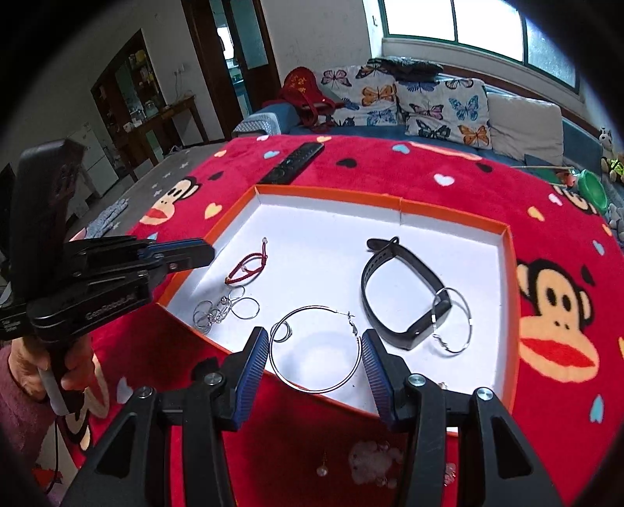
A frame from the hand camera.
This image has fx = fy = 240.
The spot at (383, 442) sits 4.8in from the camera.
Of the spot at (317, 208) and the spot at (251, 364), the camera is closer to the spot at (251, 364).
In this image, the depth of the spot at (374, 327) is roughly 6.8in.
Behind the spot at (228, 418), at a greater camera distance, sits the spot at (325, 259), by 6.4in.
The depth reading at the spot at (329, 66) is 50.9in.
